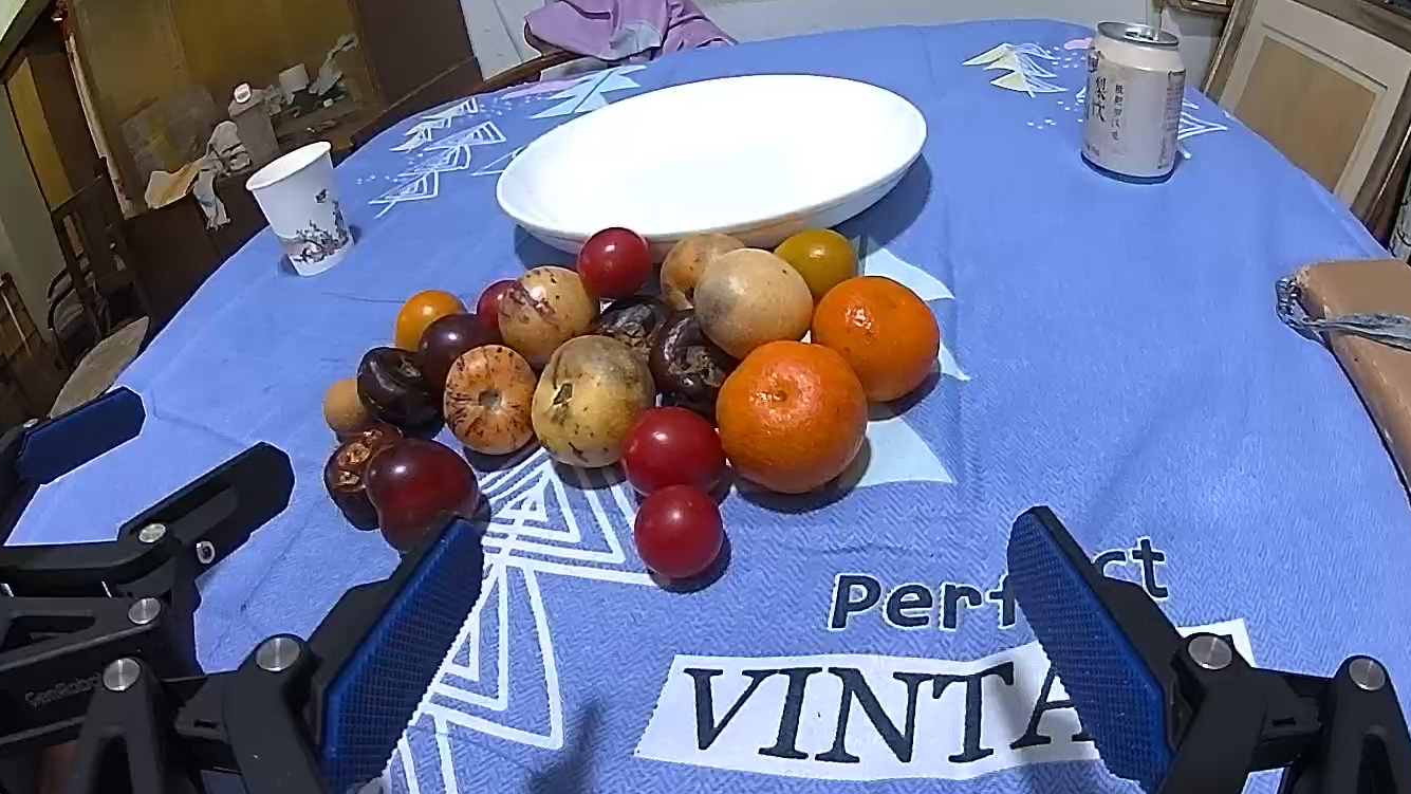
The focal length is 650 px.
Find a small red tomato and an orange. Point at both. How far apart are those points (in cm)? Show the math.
Small red tomato: pixel (676, 529), depth: about 17.5 cm
Orange: pixel (794, 410), depth: about 18.6 cm
Gap across the image: about 4.6 cm
Depth gap = 18.6 - 17.5 = 1.1 cm
Total distance = sqrt(gap across the image^2 + depth gap^2) = sqrt(4.6^2 + 1.1^2) = 4.7 cm
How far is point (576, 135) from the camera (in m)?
0.44
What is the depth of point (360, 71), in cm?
110.6
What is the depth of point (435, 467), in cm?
19.3
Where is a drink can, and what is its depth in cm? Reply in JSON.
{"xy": [1134, 86], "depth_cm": 30.9}
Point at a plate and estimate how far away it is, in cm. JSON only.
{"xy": [764, 157], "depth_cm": 41.0}
